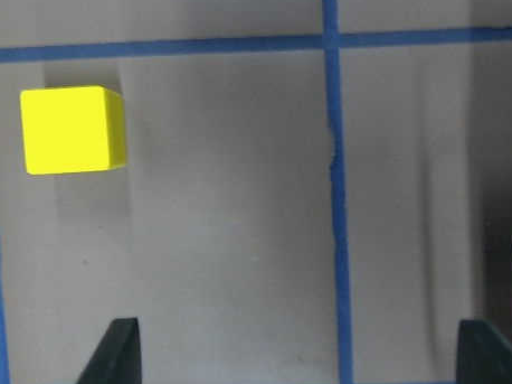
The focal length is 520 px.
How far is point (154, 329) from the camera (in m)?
0.363
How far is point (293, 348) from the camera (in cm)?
36.4
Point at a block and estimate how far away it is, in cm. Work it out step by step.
Location: (74, 124)
Opposite edges: (70, 88), (76, 171)
Size in the image = sqrt((76 - 70)^2 + (171 - 88)^2) = 83 px
Actual size: about 4.8 cm
Distance = focal length * actual size / size in the image = 520 * 4.8 / 83 = 30.1 cm
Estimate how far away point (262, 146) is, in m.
0.355
